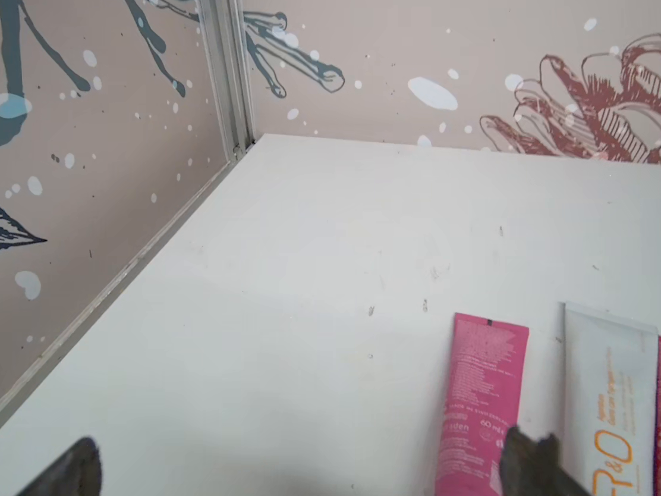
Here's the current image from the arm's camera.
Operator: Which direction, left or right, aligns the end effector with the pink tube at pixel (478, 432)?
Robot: right
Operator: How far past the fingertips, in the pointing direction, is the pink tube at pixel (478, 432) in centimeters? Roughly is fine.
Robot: about 7 cm
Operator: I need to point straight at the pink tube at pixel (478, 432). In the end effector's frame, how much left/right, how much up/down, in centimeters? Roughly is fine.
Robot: right by 9 cm, down by 9 cm
